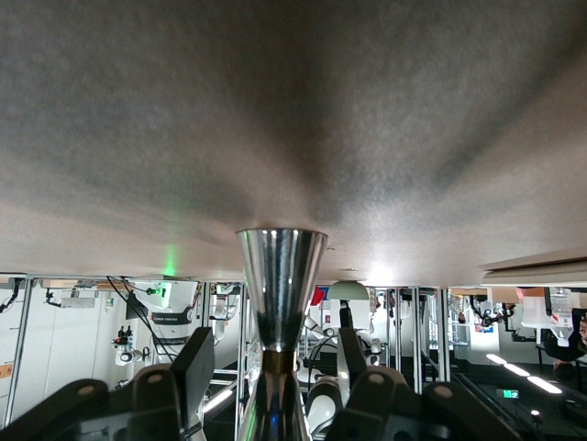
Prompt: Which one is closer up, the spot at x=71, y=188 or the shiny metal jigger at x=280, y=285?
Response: It looks like the spot at x=71, y=188 is nearer.

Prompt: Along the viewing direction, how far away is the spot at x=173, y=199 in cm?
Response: Somewhere near 9.6 cm.

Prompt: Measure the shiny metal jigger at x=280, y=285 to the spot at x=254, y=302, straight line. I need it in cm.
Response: The distance is about 1.6 cm.

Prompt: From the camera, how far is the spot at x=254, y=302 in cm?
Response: Depth: 15.2 cm.

